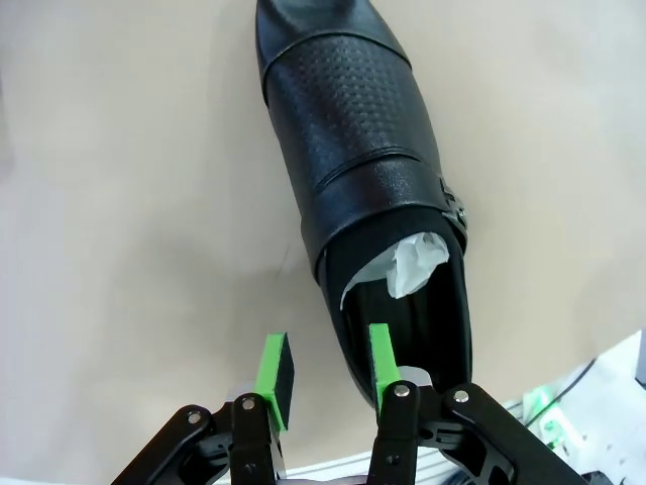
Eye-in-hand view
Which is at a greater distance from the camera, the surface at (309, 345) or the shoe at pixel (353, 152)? surface at (309, 345)
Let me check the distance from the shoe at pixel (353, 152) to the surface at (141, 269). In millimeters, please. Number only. 171
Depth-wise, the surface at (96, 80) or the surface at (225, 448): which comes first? surface at (225, 448)
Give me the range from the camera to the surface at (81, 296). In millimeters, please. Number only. 234
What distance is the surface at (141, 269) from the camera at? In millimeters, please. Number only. 231
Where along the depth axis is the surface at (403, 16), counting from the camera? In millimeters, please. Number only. 198
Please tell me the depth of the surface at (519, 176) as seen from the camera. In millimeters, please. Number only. 227
